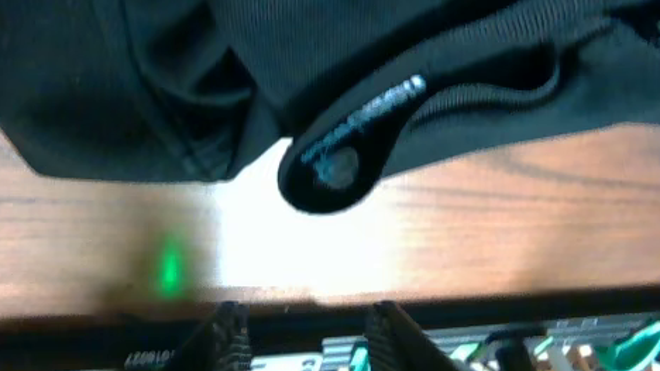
The estimated distance from the surface at [50, 102] to the surface at [141, 278] is 140 millimeters.
How much farther the surface at [55, 333] is than the surface at [157, 240] from the camera: 59 millimeters.
Along the optical axis, the surface at [358, 351] is offset behind the surface at [54, 59] by 197 millimeters.
Of the pair the surface at [141, 278] and the surface at [50, 102], the one farther out is the surface at [141, 278].
Measured from the camera, the surface at [313, 353] is 300 millimeters away.
distance from the surface at [55, 333] to the surface at [358, 351] is roughly 196 millimeters
